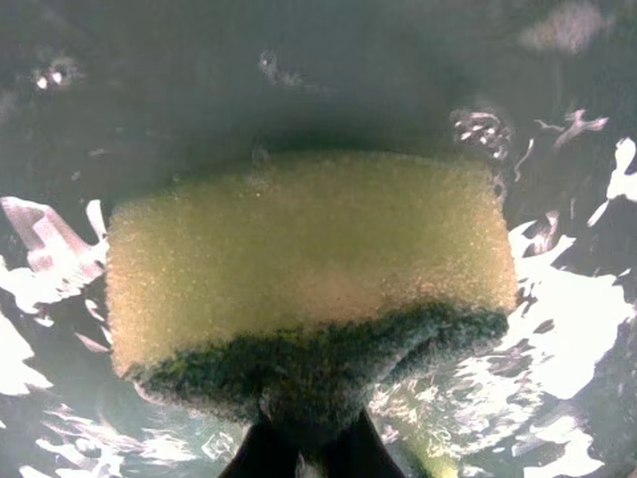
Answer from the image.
State how much farther from the camera the point at (526, 437) is than the point at (117, 173). 0.049 m.
Which is closer to where the photo was taken from, the point at (105, 405) or the point at (446, 85)? The point at (446, 85).
Is the distance from the camera to the point at (234, 124) greater than the distance to the point at (559, 457)? No.
